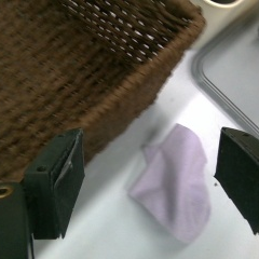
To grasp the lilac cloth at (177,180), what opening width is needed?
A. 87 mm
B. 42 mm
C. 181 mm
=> A.
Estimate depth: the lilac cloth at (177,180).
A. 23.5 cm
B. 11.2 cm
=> A.
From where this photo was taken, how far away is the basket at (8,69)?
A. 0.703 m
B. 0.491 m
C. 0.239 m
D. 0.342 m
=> C.
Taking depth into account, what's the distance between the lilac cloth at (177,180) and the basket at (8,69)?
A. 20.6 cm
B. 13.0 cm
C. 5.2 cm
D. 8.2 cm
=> A.
